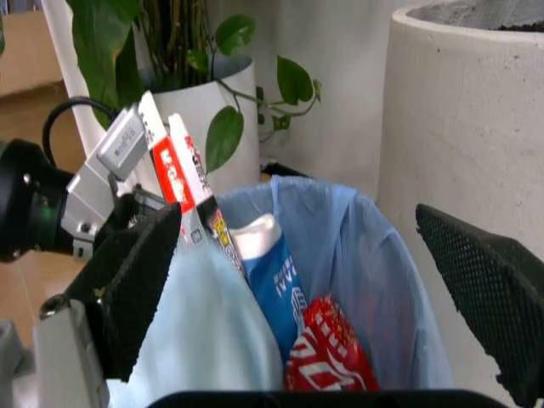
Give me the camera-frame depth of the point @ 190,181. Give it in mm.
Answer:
about 212 mm
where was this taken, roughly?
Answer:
Looks like an indoor spot by some potted plants, with a light brown floor visible at the left.
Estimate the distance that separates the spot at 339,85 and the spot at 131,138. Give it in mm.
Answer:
about 755 mm
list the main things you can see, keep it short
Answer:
gripper fingers, blue bin liner, red wrapper, blue and white package, white and red packaging, green plant, white pot, concrete-look planter
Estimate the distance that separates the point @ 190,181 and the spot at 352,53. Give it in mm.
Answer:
about 733 mm
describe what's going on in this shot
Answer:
A gripper with black textured fingers is over a bin lined with a light blue plastic bag, with a few wrappers and packages in it. Another robotic gripper or arm part is at the left, next to some white and red printed packaging. Potted plants and a large concrete-look planter stand behind.
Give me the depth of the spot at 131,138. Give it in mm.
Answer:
about 229 mm
